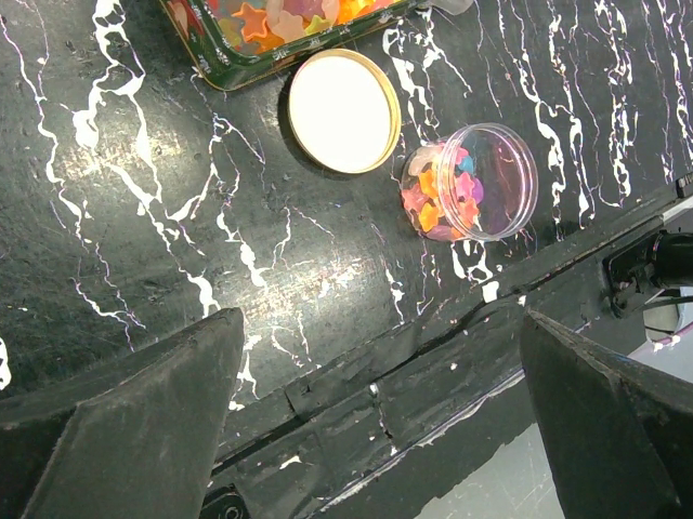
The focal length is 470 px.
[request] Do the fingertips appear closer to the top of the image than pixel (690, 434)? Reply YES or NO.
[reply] YES
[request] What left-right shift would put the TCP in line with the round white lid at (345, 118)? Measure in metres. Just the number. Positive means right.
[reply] -0.027
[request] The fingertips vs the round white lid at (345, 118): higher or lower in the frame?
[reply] lower
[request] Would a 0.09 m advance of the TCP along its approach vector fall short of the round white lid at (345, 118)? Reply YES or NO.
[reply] YES
